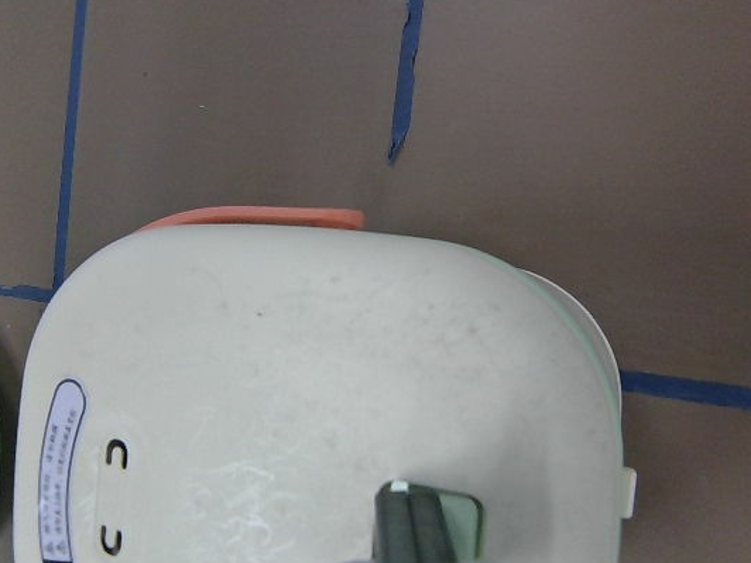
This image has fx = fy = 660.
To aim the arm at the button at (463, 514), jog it 1.2 cm to the right and 0.9 cm up.
